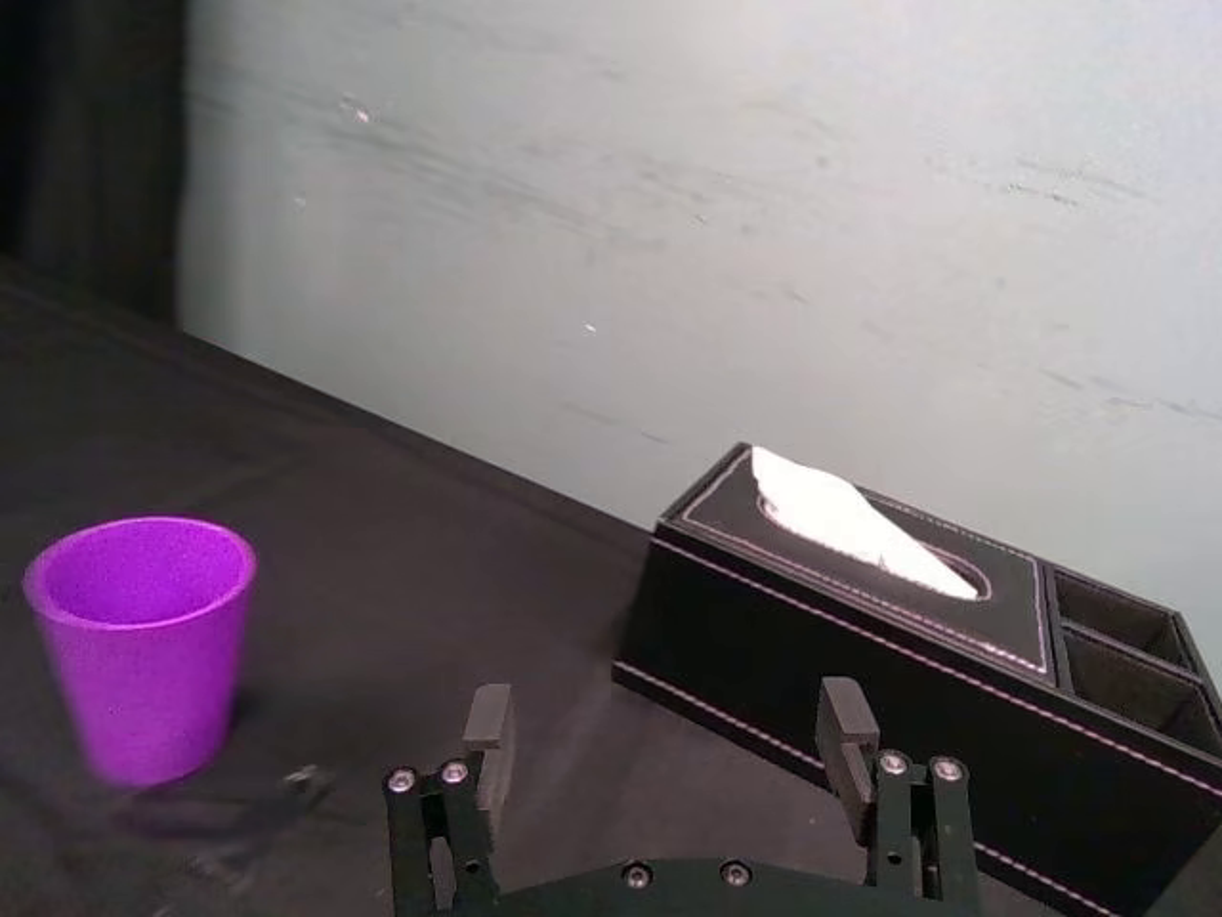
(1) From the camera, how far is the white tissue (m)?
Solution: 0.356 metres.
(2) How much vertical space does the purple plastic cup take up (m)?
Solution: 0.081 metres.
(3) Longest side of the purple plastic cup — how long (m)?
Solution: 0.094 metres.
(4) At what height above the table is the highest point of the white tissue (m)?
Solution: 0.111 metres.
